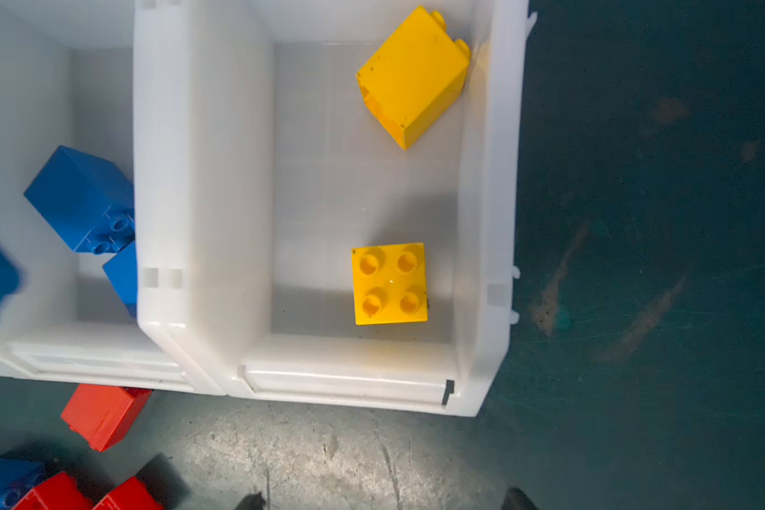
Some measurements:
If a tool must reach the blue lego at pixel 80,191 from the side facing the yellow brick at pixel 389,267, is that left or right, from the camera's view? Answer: Right
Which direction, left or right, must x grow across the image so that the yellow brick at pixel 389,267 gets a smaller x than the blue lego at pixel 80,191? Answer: Left
